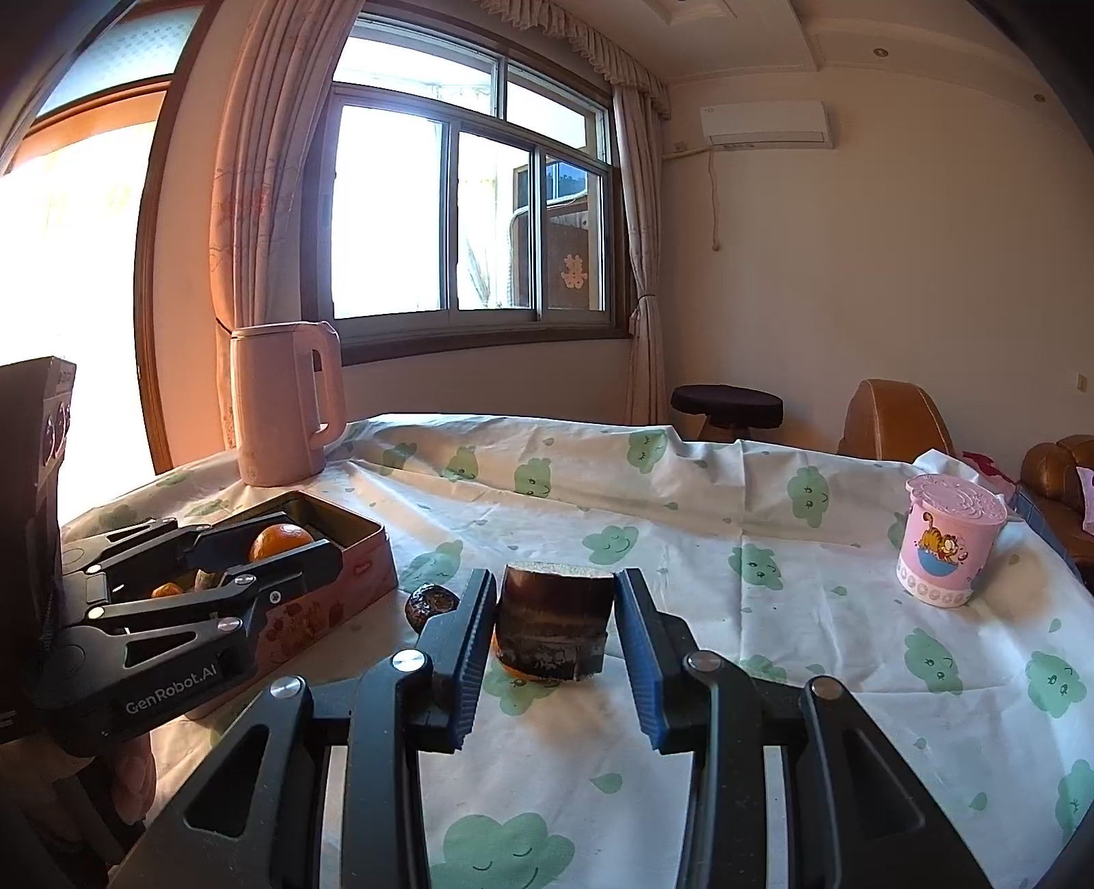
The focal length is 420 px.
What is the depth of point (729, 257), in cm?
209.9
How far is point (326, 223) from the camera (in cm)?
102.2
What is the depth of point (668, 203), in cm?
221.7
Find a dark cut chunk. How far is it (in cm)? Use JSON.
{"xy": [553, 629], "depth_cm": 10.4}
